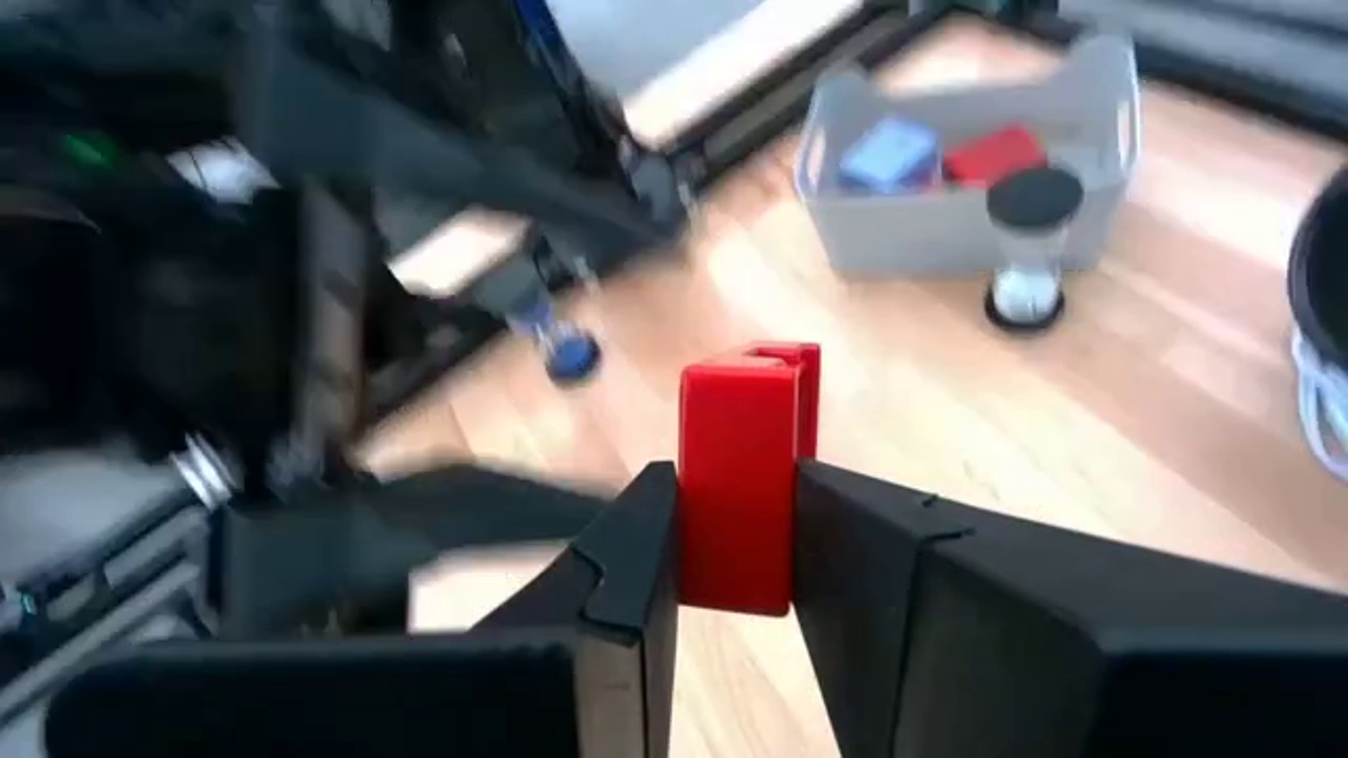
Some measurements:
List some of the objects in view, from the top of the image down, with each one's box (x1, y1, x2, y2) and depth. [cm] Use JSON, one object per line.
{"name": "gray plastic bin", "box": [794, 36, 1142, 276], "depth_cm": 47.5}
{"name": "blue block", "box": [840, 118, 939, 194], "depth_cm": 47.5}
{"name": "hourglass", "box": [986, 166, 1083, 333], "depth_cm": 35.9}

